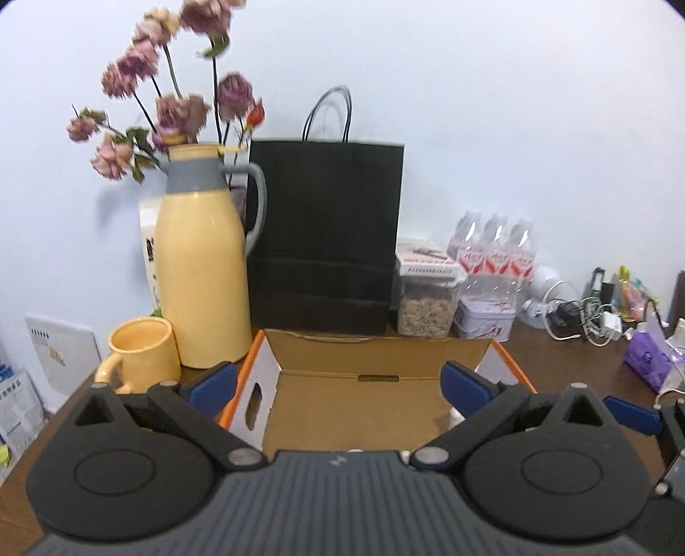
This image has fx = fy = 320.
Query: how far away is point (365, 192) from the camera in this shot
Result: 19.1 inches.
Query: Range to point (239, 146)?
Result: 14.7 inches.
Query: Depth reading at point (251, 127)?
Result: 13.9 inches.
Query: Point (84, 305) vs point (179, 261): how much deeper into the scene is the first?
Result: 12.9 inches.
Query: What's the distance from my viewpoint to point (363, 384)?
Result: 16.8 inches.
Query: I'm wondering how far point (239, 146) is from point (251, 127).
Result: 1.3 inches.
Query: depth of point (351, 13)
Result: 17.9 inches.
Query: How much distance lies between point (365, 192) and point (351, 13), point to point?
Result: 15.2 inches.
